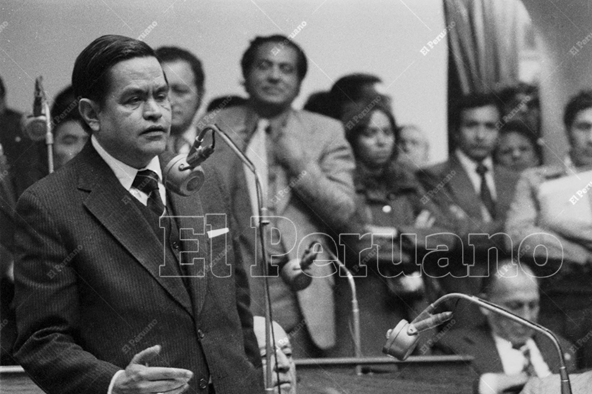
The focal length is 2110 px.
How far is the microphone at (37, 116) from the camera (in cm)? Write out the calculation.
Edge pixels: (36, 77), (38, 141)
True size across the line of sight ~ 25.8 cm
Apparent size = sqrt((38 - 36)**2 + (141 - 77)**2) = 64 px
Distance from the camera = focal length * true size / apparent size = 2110 * 25.8 / 64 = 850.6 cm
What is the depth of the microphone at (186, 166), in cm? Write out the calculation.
Edge pixels: (165, 184), (215, 138)
True size across the line of sight ~ 15.2 cm
Apparent size = sqrt((215 - 165)**2 + (184 - 138)**2) = 68 px
Distance from the camera = focal length * true size / apparent size = 2110 * 15.2 / 68 = 471.6 cm
